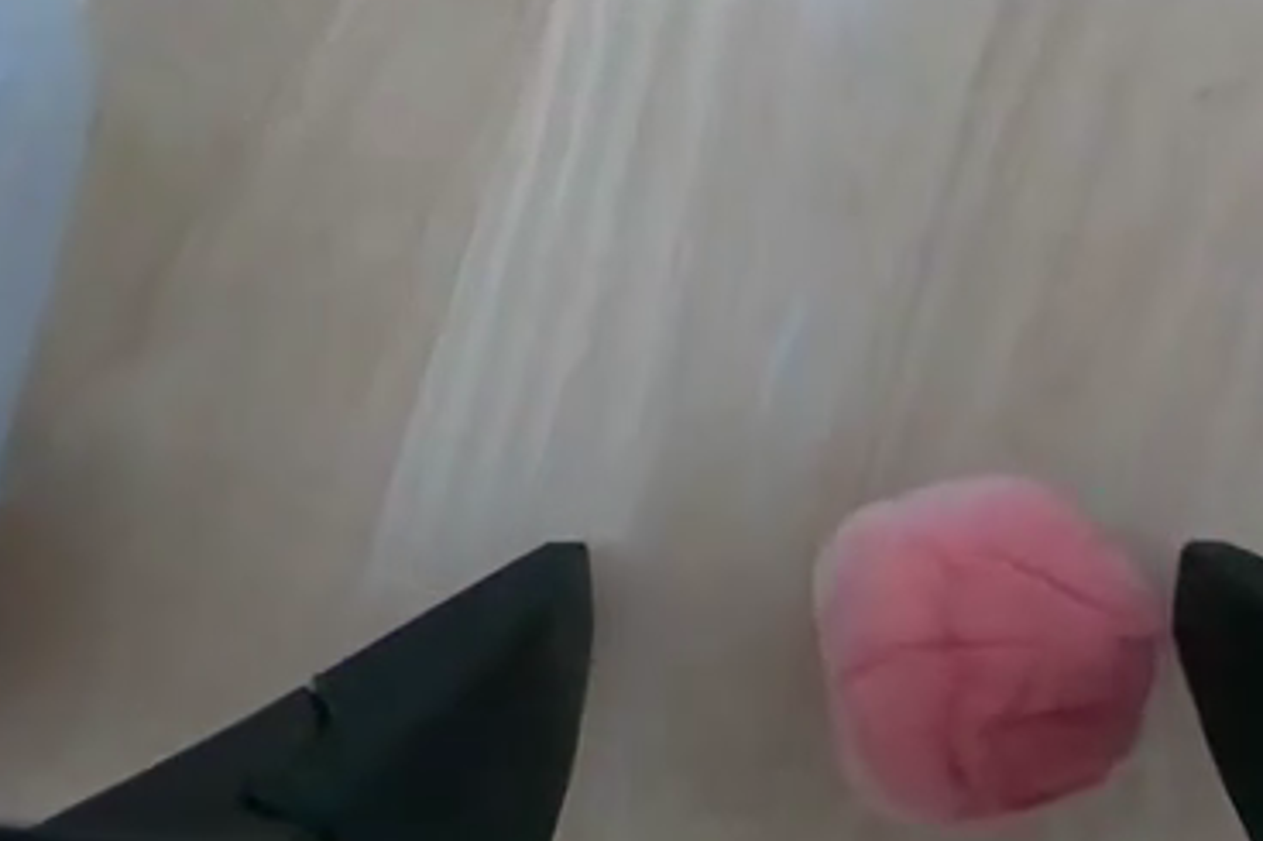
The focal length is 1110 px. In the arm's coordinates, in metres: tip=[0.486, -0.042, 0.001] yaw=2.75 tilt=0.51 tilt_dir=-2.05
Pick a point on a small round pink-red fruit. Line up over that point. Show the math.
Small round pink-red fruit: at (990, 650)
Where the gripper would land: (894, 601)
Gap right in the image ≈ 0.007 m
Gap up in the image ≈ -0.005 m
Image right, in the arm's axes = (cos(yaw), sin(yaw)) = (cos(2.75), sin(2.75)) = (-0.924, 0.382)
Image up, in the arm's axes = (-sin(yaw), cos(yaw)) = (-0.382, -0.924)
Move = gap right · image right + gap up · image up = 0.007 · (-0.924, 0.382) + (-0.005) · (-0.382, -0.924) = (-0.005, 0.007) m
Goal = tip + move = (0.486, -0.042) + (-0.005, 0.007) = (0.481, -0.035) m
Distance to move = √((-0.005)² + 0.007²) = 0.009 m
Lined up before moving (within 0.02 m)? 0.009 < 0.02, so yes
